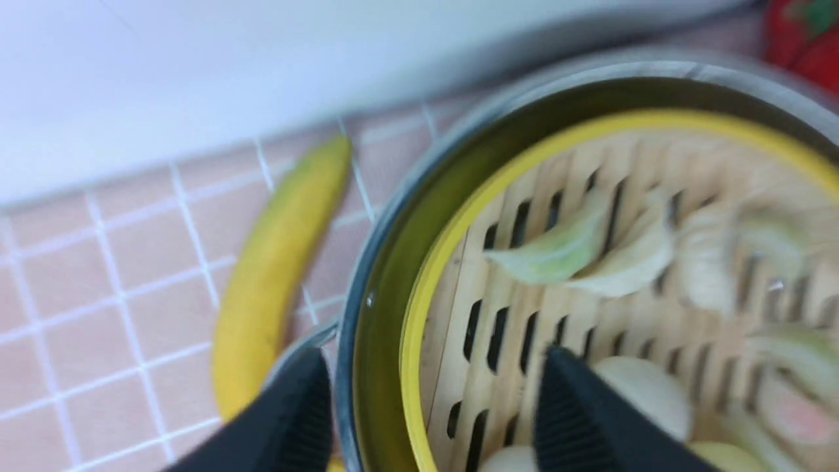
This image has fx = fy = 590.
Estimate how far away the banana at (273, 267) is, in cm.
28.6
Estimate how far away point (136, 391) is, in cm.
31.1
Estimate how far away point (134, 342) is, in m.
0.313
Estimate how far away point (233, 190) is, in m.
0.316
